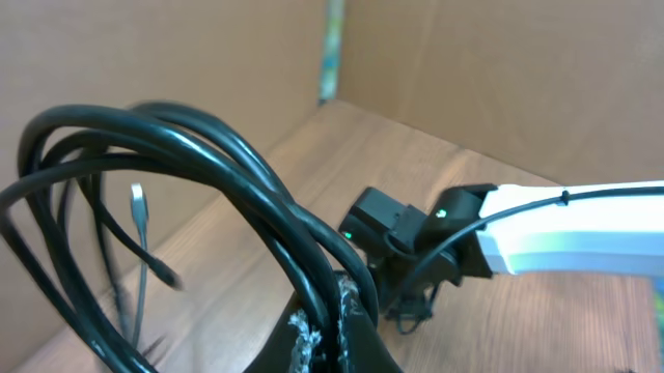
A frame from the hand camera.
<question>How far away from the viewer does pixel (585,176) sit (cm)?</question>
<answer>76.4 centimeters</answer>
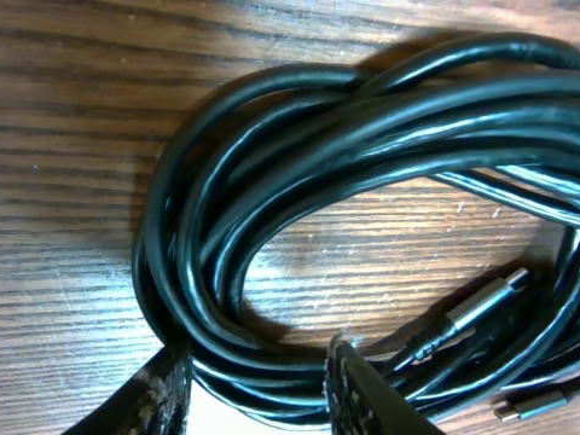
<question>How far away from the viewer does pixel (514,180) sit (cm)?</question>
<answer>9.9 centimeters</answer>
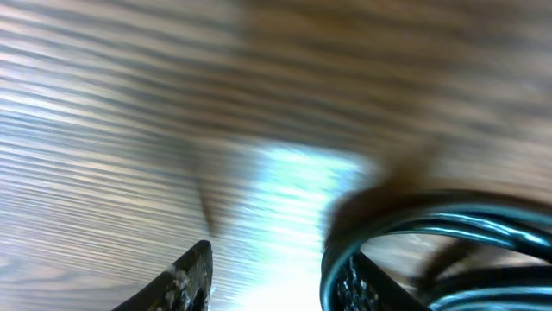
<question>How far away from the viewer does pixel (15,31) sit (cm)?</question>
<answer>6.4 centimeters</answer>
